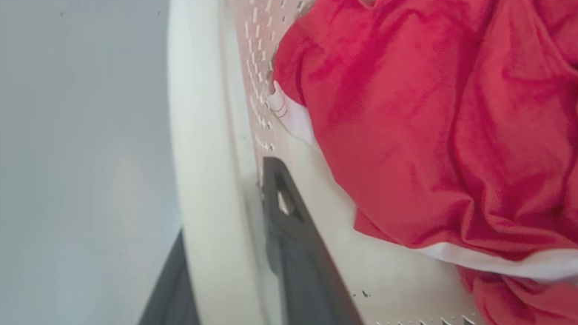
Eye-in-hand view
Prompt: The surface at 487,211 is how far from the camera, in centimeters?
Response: It's 17.7 centimeters away.

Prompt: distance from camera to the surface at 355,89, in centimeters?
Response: 19.1 centimeters, roughly.

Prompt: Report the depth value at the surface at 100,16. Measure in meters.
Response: The surface at 100,16 sits about 0.213 meters away.

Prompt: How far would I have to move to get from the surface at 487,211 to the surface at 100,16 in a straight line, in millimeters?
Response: That's roughly 245 millimeters.

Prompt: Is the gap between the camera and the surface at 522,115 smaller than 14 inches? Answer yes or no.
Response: Yes

